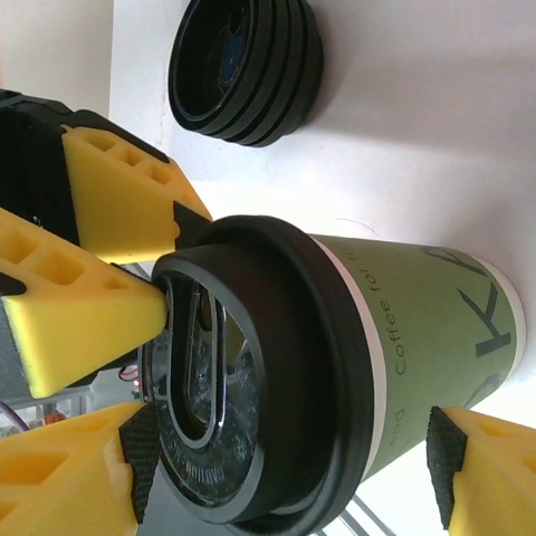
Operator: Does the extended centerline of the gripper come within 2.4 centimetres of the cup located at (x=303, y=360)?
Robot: yes
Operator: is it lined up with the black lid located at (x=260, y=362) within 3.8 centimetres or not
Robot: yes
